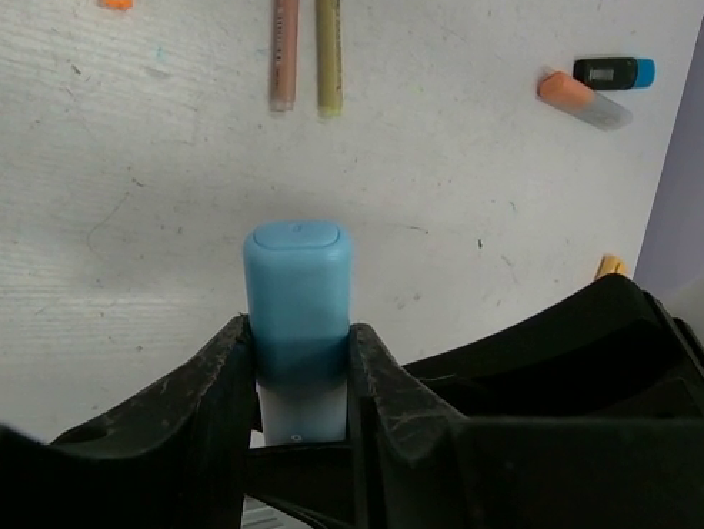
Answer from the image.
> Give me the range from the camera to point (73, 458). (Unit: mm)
Roughly 41mm.
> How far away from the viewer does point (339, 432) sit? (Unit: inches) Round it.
Depth: 6in.
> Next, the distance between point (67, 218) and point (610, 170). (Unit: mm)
roughly 480mm
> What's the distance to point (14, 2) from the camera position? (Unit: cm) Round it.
Roughly 22cm.
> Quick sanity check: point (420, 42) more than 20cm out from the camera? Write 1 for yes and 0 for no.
1
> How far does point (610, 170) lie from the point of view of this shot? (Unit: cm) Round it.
Close to 54cm.
